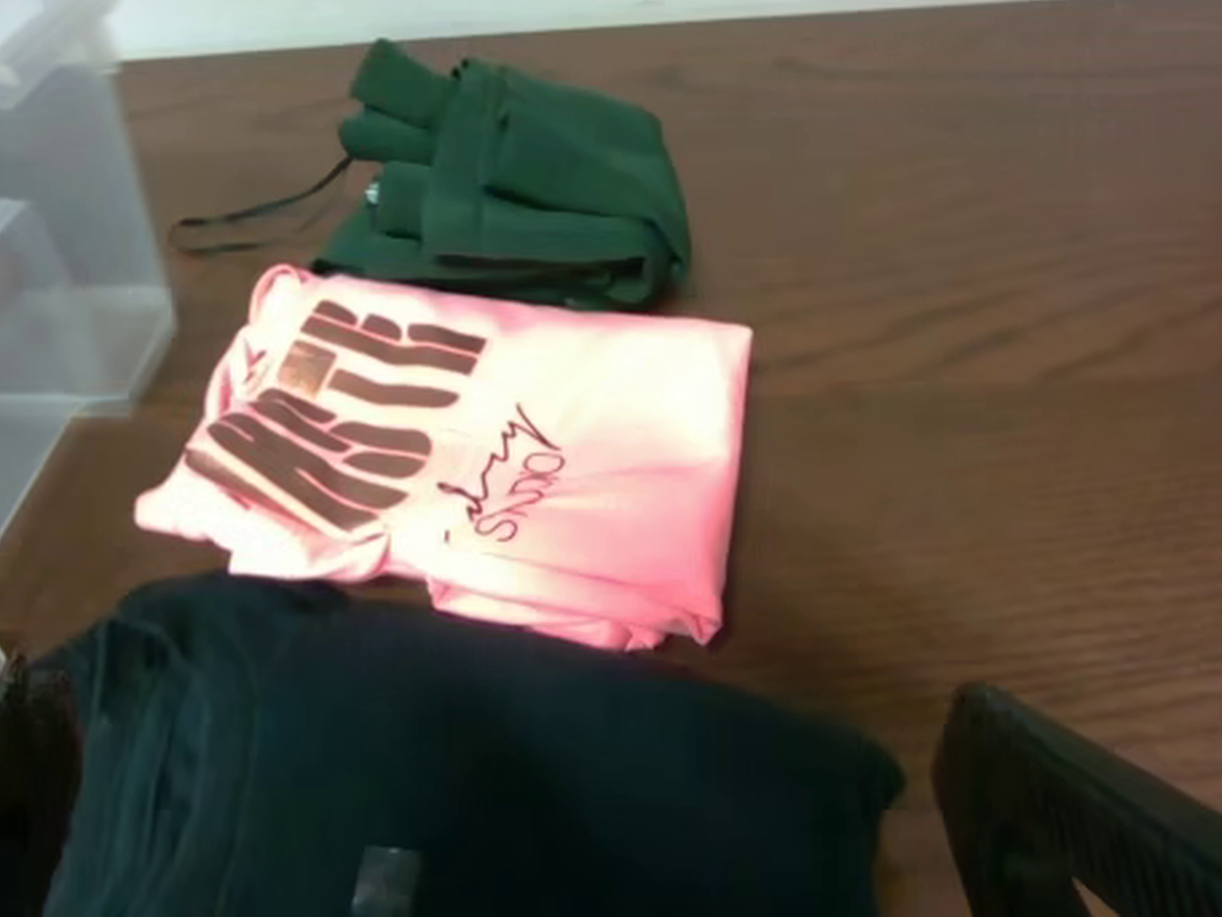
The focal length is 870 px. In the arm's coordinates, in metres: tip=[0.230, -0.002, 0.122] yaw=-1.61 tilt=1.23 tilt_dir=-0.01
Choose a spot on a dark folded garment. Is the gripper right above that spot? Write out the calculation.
Dark folded garment: at (408, 717)
Where the gripper would land: below the image
Offset right in the image ~ -0.034 m
Offset up in the image ~ 0.057 m
Image right, in the arm's axes = (cos(yaw), sin(yaw)) = (cos(-1.61), sin(-1.61)) = (-0.039, -0.999)
Image up, in the arm's axes = (-sin(yaw), cos(yaw)) = (0.999, -0.039)
Move = offset right * image right + offset up * image up = -0.034 * (-0.039, -0.999) + 0.057 * (0.999, -0.039) = (0.058, 0.032) m
New position = tip + move = (0.230, -0.002) + (0.058, 0.032) = (0.288, 0.030) m
Distance to move = sqrt(0.058**2 + 0.032**2) = 0.066 m
Lined up (within 0.02 m)? 0.066 >= 0.02, so no
